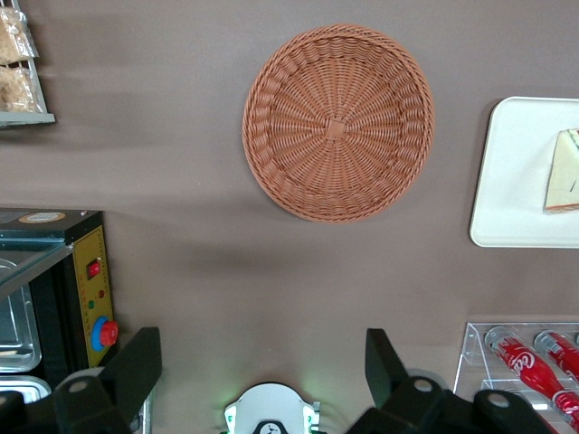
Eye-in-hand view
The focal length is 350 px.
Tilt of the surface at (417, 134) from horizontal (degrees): 61 degrees
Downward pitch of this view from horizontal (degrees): 74 degrees
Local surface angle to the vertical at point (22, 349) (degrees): 83 degrees
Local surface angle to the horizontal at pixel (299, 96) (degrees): 3 degrees
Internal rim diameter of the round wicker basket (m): 0.274m
